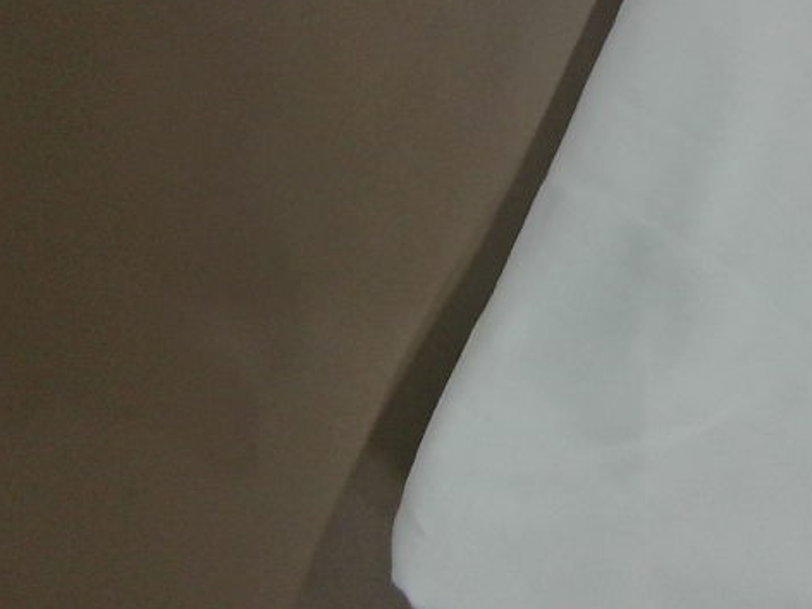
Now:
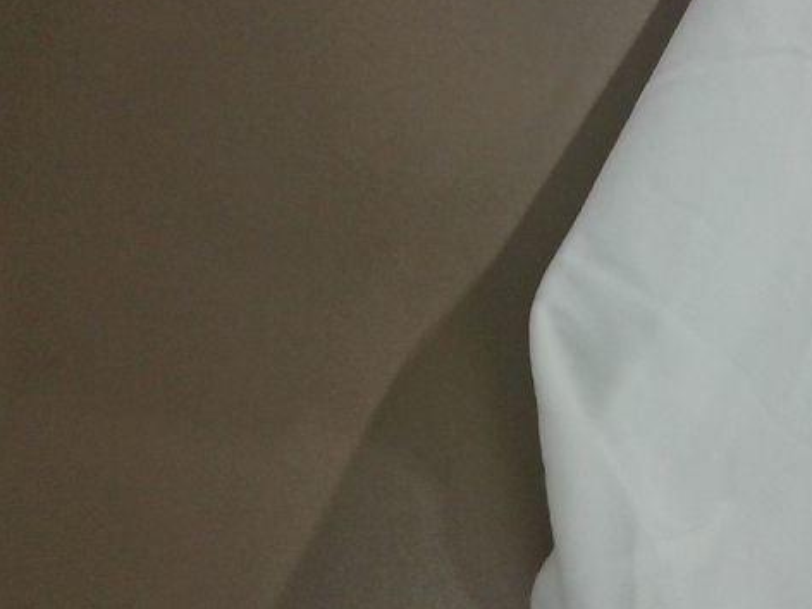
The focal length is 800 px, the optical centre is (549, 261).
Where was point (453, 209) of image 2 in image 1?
[431, 190]
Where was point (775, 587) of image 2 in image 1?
[762, 502]
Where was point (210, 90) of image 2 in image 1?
[186, 102]
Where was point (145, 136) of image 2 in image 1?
[130, 154]
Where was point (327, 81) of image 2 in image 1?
[296, 81]
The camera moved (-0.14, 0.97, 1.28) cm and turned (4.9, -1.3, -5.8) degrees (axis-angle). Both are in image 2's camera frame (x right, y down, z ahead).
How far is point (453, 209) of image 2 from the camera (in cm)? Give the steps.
Same point in image 1: (431, 190)
Lens distortion: small
Without the rotation = (431, 190) rotated by (-4.9, 1.3, 5.8) degrees = (454, 248)
Disparity in y = 248 − 209 = 39 px
Pixels from centre = 248 − 261 = -13 px
Depth = (focal length × move down − pixels from centre × move ahead) ÷ disparity = (800 × 0.97 − (-13) × 1.28) ÷ 39 = (776 − (-16.64)) ÷ 39 = 792.64 ÷ 39 = 20.3 cm
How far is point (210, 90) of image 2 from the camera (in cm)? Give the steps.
Same point in image 1: (186, 102)
Lens distortion: small
Without the rotation = (186, 102) rotated by (-4.9, 1.3, 5.8) degrees = (227, 139)
Disparity in y = 139 − 90 = 49 px
Pixels from centre = 139 − 261 = -122 px
Depth = (focal length × move down − pixels from centre × move ahead) ÷ disparity = (800 × 0.97 − (-122) × 1.28) ÷ 49 = (776 − (-156.16)) ÷ 49 = 932.16 ÷ 49 = 19.0 cm
